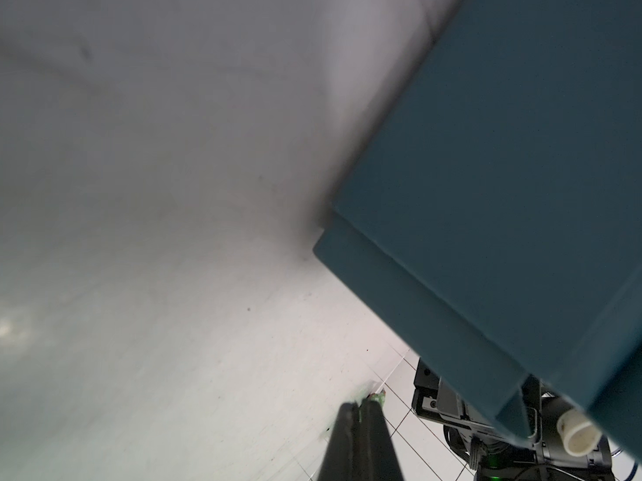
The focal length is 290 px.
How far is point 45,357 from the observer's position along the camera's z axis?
0.184 ft

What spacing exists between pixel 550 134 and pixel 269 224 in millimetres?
67

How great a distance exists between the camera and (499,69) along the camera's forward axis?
0.067 metres

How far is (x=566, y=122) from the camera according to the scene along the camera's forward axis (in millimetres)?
58

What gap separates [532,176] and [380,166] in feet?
0.118

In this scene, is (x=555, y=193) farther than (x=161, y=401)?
No

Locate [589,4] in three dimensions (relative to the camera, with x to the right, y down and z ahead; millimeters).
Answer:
(59, -49, 60)

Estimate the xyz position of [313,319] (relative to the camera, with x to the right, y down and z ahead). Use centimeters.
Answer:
(-0.2, 3.6, 14.1)

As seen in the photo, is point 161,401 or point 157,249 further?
point 161,401

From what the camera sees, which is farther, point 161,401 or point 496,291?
point 161,401

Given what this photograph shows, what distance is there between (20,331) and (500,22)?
0.112 m

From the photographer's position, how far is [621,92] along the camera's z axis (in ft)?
0.176

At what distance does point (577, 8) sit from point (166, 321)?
114mm

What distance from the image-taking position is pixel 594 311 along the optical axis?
0.050 metres

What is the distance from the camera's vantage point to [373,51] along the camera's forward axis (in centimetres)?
6.9

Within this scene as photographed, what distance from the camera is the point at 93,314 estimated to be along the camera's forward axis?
57 mm

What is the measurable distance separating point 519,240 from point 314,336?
114mm

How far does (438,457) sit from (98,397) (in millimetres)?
865

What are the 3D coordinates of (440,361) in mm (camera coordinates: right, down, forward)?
(30, 28, 69)

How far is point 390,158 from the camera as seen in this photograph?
0.256 feet

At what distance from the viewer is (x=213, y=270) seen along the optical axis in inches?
2.85
